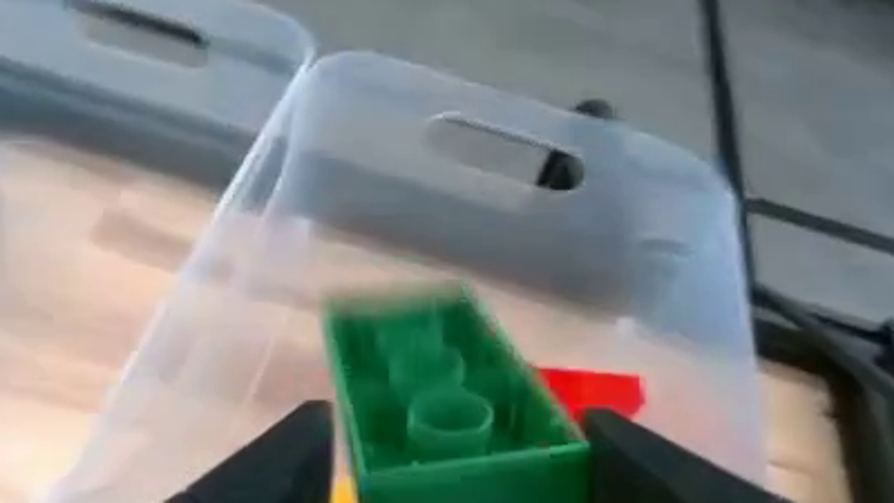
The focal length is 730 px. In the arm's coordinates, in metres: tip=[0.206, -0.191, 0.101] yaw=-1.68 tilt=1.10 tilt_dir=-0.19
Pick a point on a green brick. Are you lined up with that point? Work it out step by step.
Green brick: at (450, 437)
Where the gripper would land if lowered vertically: (459, 432)
Gap right in the image ≈ -0.003 m
Gap up in the image ≈ -0.006 m
Image right, in the arm's axes = (cos(yaw), sin(yaw)) = (cos(-1.68), sin(-1.68)) = (-0.109, -0.994)
Image up, in the arm's axes = (-sin(yaw), cos(yaw)) = (0.994, -0.109)
Move = gap right × image right + gap up × image up = -0.003 × (-0.109, -0.994) + (-0.006) × (0.994, -0.109) = (-0.006, 0.004) m
Target = tip + move = (0.206, -0.191) + (-0.006, 0.004) = (0.200, -0.187) m
Length of the move = √((-0.006)² + 0.004²) = 0.007 m
Lined up (within 0.02 m)? 0.007 < 0.02, so yes
